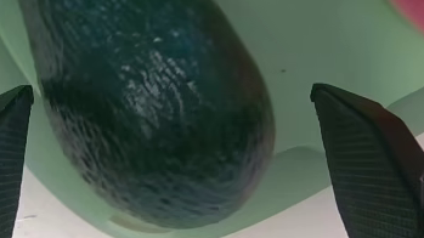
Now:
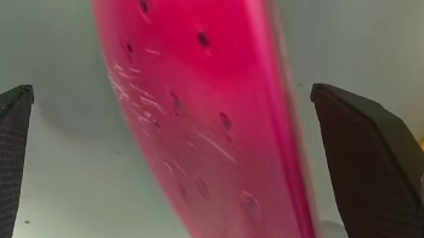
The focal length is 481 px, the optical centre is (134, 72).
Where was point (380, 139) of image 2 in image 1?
on the gripper
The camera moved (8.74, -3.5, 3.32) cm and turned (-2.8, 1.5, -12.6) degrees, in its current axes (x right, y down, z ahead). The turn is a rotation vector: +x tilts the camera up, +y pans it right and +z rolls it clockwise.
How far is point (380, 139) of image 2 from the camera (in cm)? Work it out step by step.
In image 1: it moves with the camera, so can't triangulate
Estimated depth ≈ 9.1 cm
